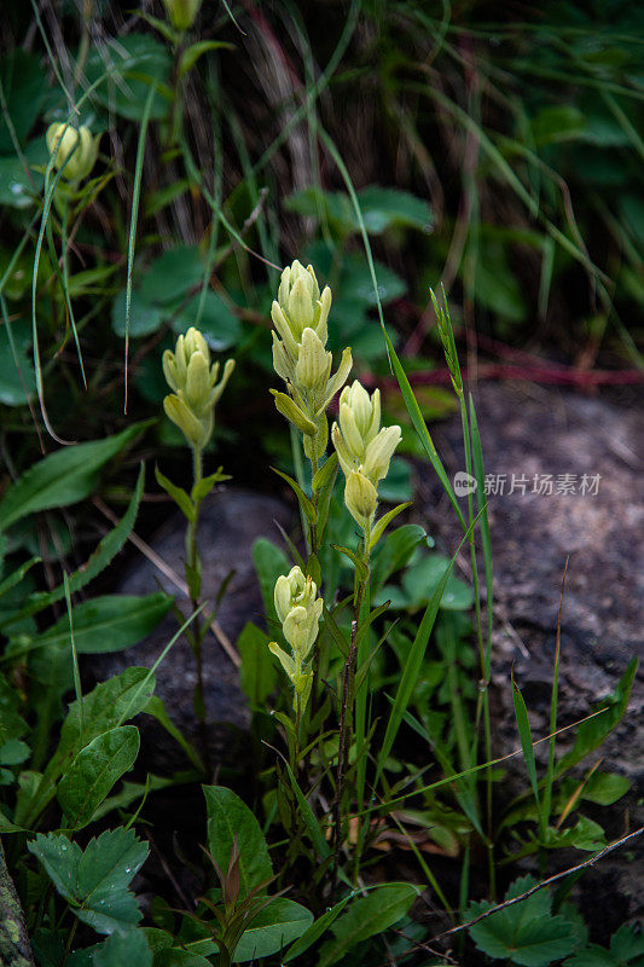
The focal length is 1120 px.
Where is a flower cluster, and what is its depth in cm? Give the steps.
Location: (305, 357)
Opposite edges: (297, 262), (314, 458)
Size in the image = sqrt((314 - 297)**2 + (458 - 262)**2) = 197 px
Real size ~ 8.4 cm
Depth = focal length * real size / size in the image = 1120 * 8.4 / 197 = 47.8 cm
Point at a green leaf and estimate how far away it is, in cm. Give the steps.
Location: (103, 624)
Opposite edges: (13, 648), (170, 606)
Size in the image = sqrt((170 - 13)**2 + (648 - 606)**2) = 163 px
Real size ~ 8.9 cm
Depth = focal length * real size / size in the image = 1120 * 8.9 / 163 = 61.2 cm
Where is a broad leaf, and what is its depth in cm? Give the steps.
Location: (96, 876)
Opposite edges: (39, 833), (140, 916)
Size in the image = sqrt((140 - 39)**2 + (916 - 833)**2) = 131 px
Real size ~ 5.7 cm
Depth = focal length * real size / size in the image = 1120 * 5.7 / 131 = 48.7 cm
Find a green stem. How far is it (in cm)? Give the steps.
Location: (480, 648)
Opposite edges: (462, 391), (491, 895)
Size in the image = sqrt((491 - 462)**2 + (895 - 391)**2) = 505 px
Real size ~ 25.4 cm
Depth = focal length * real size / size in the image = 1120 * 25.4 / 505 = 56.3 cm
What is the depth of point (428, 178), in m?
0.900
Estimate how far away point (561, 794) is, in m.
0.589
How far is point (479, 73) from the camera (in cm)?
88.8
